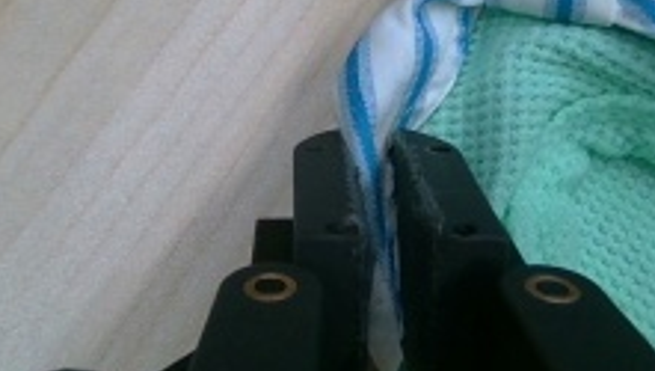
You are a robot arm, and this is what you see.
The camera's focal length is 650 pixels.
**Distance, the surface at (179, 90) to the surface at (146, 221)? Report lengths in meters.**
0.026

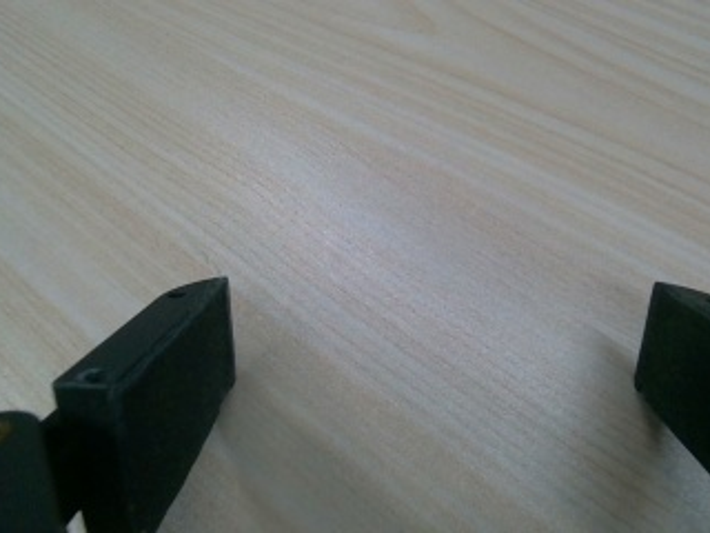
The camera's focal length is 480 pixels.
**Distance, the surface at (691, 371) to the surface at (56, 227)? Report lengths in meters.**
0.139

